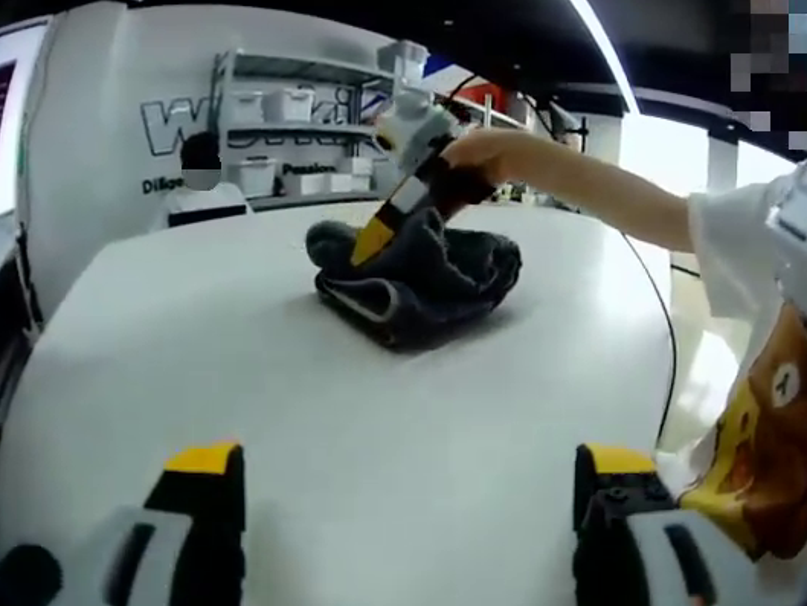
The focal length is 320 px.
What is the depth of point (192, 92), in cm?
155.7
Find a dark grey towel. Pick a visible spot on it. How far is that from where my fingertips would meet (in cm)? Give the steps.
Where the fingertips would meet: at (419, 426), depth ≈ 12.4 cm
Dark grey towel: at (440, 278), depth ≈ 27.2 cm
Ahead = object depth − fingertip depth = 27.2 − 12.4 = 14.8 cm
Right of the fingertips ≈ 1.4 cm
Down from the fingertips ≈ -7.1 cm
Distance = √(ahead² + right² + down²) = √(14.8² + 1.4² + (-7.1)²) = 16.5 cm
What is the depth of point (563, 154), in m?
0.29
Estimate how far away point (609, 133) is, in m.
4.36
